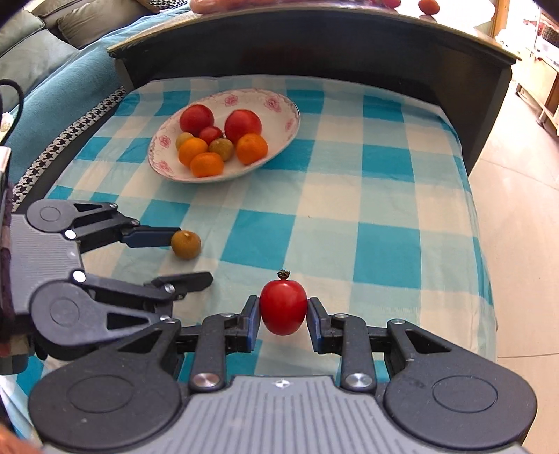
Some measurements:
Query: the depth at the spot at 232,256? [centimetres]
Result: 22.2 cm
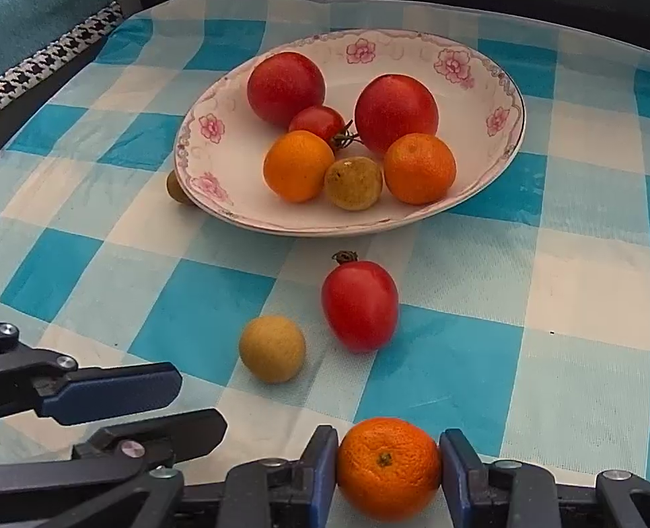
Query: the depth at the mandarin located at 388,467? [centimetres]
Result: 12.2 cm
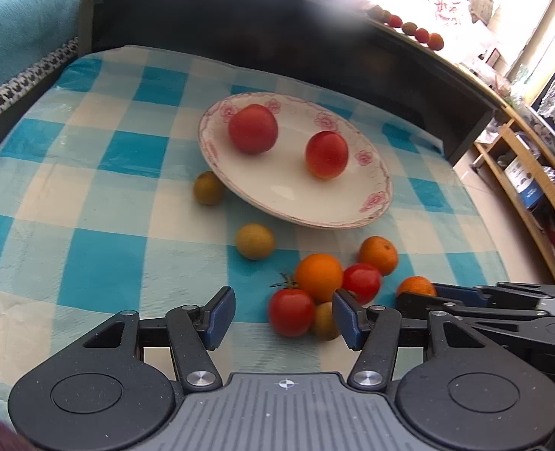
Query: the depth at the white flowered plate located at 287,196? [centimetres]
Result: 23.8 cm
